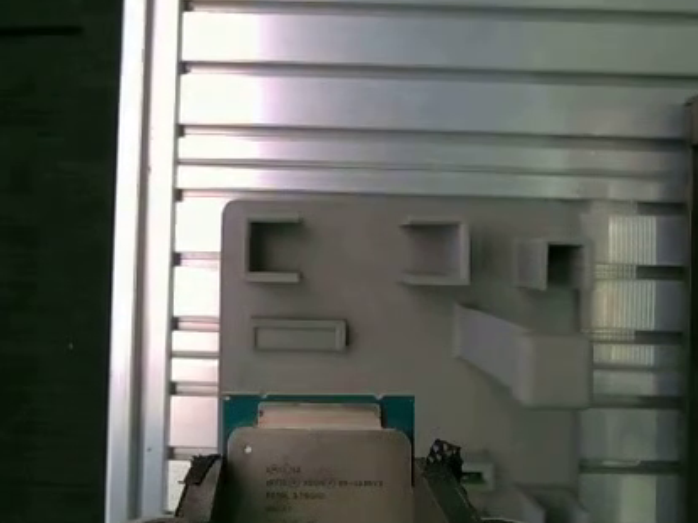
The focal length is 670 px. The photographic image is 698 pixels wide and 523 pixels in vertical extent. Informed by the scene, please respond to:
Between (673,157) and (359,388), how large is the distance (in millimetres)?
241

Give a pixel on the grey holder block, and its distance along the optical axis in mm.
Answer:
[415,311], 413 mm

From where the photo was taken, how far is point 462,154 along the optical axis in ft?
1.38

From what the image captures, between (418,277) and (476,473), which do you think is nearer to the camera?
(418,277)

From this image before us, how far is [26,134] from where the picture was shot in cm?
119.3

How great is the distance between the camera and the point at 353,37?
0.41 m

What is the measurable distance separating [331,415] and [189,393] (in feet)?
0.88

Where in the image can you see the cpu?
(317,495)

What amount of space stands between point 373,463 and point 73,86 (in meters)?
1.22

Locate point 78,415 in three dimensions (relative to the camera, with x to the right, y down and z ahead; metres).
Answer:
(-0.505, 0.289, 1.218)

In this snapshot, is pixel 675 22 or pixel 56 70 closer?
pixel 675 22

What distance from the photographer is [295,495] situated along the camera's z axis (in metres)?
0.16

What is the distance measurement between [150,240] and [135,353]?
2.78 inches

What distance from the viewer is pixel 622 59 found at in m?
0.42

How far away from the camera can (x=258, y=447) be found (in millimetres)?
155

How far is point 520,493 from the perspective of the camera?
414mm

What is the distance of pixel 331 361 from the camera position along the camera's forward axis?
0.41m

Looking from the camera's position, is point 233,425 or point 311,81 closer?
point 233,425

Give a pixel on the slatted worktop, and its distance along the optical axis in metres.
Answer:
(415,26), 0.414 metres

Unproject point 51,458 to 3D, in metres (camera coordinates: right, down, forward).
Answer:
(-0.556, 0.369, 1.217)
